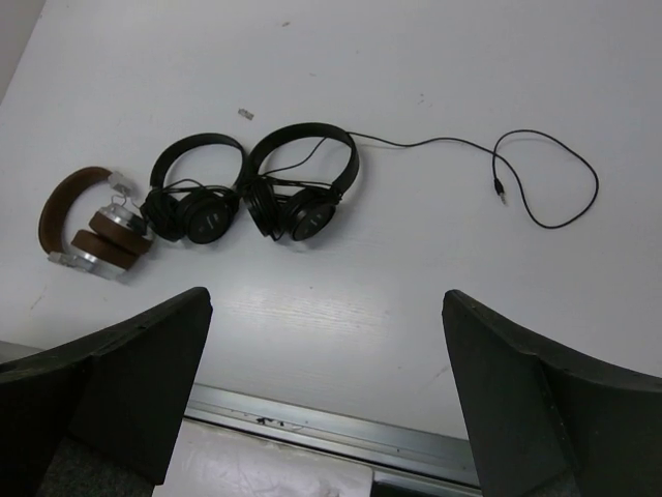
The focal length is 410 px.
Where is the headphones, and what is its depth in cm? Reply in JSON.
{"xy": [300, 214], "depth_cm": 46.2}
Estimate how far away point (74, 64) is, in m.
0.747
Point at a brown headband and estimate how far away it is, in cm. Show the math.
Position in the image: (65, 194)
Endpoints: (42, 246), (91, 167)
Size in pixels = sqrt((91 - 42)^2 + (246 - 167)^2) = 93 px
True size: about 13.7 cm
Depth = focal length * true size / size in pixels = 410 * 13.7 / 93 = 60.4 cm
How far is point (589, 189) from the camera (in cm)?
44.8
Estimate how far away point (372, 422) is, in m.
0.437
